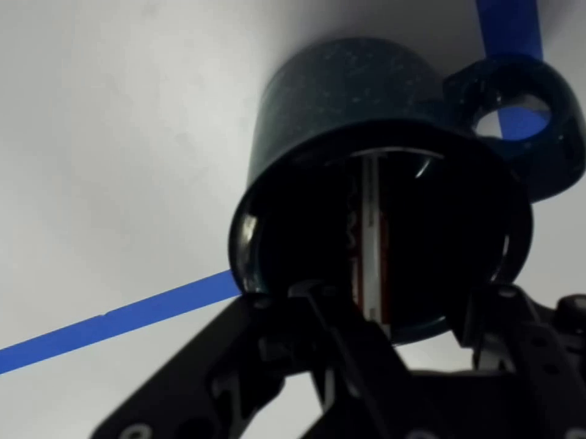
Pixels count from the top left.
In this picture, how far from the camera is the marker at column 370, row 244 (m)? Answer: 0.167
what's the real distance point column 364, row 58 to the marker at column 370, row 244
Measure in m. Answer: 0.070
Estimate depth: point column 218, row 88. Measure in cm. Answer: 20.9
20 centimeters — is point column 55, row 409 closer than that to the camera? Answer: no
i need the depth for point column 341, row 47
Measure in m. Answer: 0.182
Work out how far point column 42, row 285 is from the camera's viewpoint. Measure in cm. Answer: 29.2
